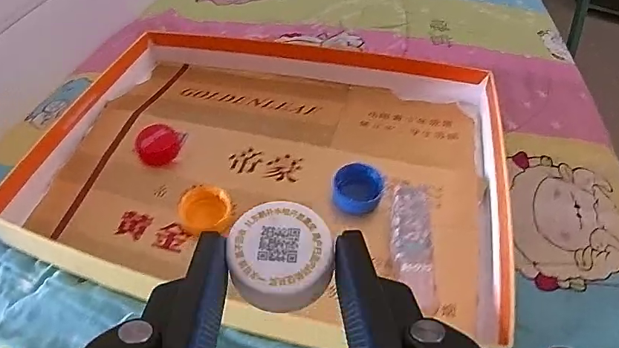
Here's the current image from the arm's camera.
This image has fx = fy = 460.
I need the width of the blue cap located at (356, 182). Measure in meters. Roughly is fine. Maybe 0.03 m.
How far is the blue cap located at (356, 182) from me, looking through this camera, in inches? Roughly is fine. I'd estimate 11 in.
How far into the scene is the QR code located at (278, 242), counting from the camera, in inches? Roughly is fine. I'd say 5 in.
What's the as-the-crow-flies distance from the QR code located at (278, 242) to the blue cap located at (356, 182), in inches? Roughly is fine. ~7 in
